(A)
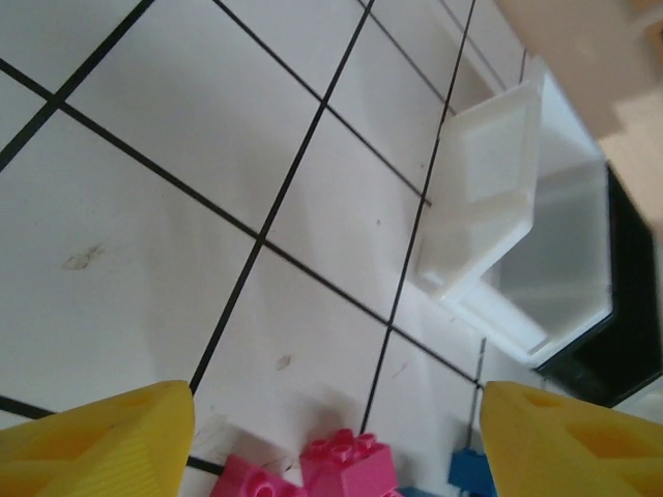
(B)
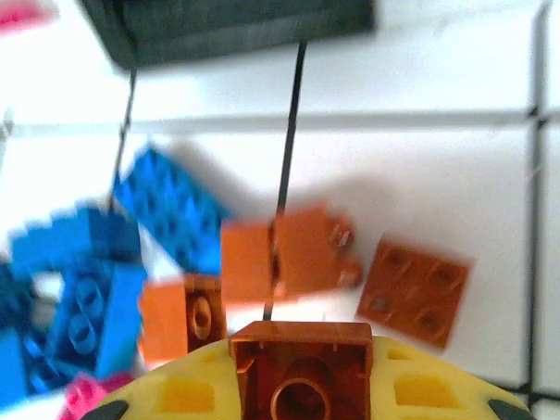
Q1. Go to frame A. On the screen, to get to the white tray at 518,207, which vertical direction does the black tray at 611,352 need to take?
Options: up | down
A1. up

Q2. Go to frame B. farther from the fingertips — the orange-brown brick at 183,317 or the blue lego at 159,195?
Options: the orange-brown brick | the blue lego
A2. the blue lego

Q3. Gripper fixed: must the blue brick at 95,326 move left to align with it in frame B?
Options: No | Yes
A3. No

